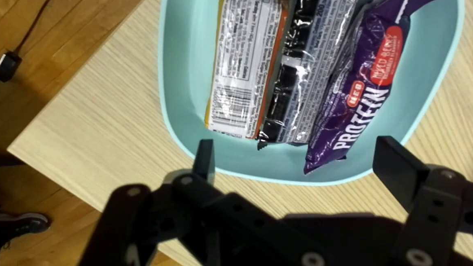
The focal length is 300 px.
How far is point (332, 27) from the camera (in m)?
0.191
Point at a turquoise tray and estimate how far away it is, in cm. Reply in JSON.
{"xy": [161, 74], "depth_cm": 20.3}
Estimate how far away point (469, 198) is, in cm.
10.9
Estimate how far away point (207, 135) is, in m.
0.256
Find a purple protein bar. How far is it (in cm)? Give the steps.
Location: (359, 95)
Edges: (336, 62), (389, 90)
Size in the image = √((389 − 336)² + (90 − 62)²) = 60 px
Physical size ≈ 3.8 cm
Distance = focal length × physical size ÷ size in the image = 300 × 3.8 ÷ 60 = 19.0 cm
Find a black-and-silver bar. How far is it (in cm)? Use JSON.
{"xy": [317, 66], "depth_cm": 20.3}
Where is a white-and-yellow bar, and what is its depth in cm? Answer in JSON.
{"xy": [239, 58], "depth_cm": 19.9}
